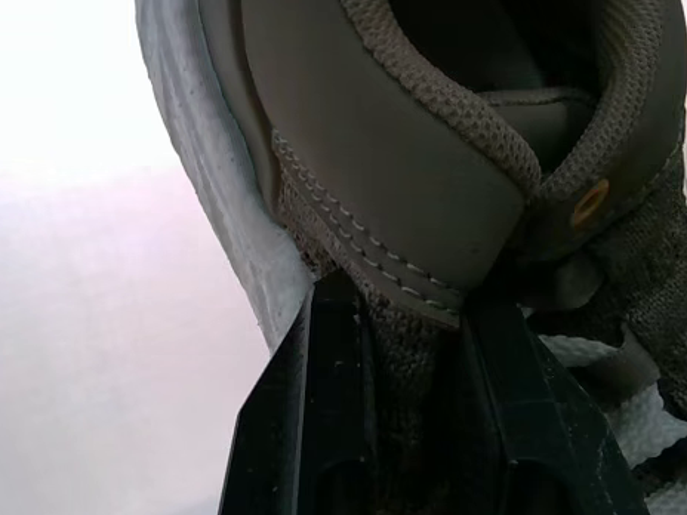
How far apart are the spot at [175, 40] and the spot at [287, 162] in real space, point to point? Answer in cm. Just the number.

4.6

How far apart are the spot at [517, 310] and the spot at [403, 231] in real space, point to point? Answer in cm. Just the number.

1.8

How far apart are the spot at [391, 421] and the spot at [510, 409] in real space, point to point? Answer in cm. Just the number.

1.9

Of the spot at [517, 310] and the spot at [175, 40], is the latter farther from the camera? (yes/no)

Yes.

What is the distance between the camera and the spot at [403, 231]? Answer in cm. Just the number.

7.2

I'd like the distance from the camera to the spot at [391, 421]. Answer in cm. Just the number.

7.9

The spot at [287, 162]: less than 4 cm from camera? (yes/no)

No.

